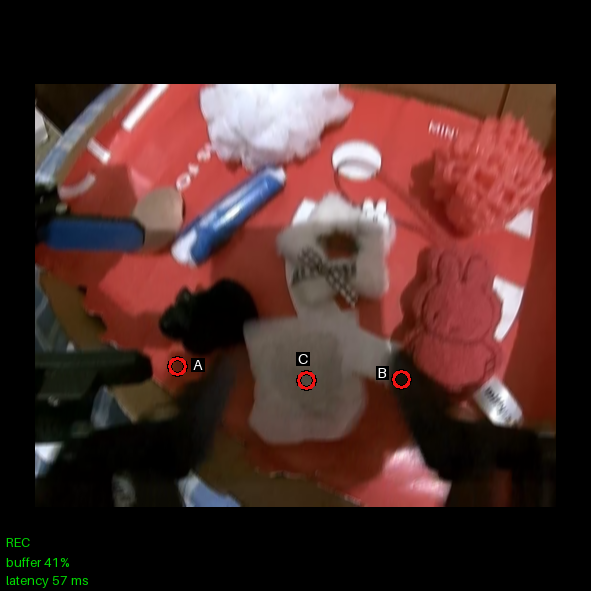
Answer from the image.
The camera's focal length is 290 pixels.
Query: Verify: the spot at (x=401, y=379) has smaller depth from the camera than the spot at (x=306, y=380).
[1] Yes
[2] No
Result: [1]
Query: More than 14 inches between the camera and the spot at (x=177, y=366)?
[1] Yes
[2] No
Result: [2]
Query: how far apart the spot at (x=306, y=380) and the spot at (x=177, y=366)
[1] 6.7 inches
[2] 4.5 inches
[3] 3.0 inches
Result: [3]
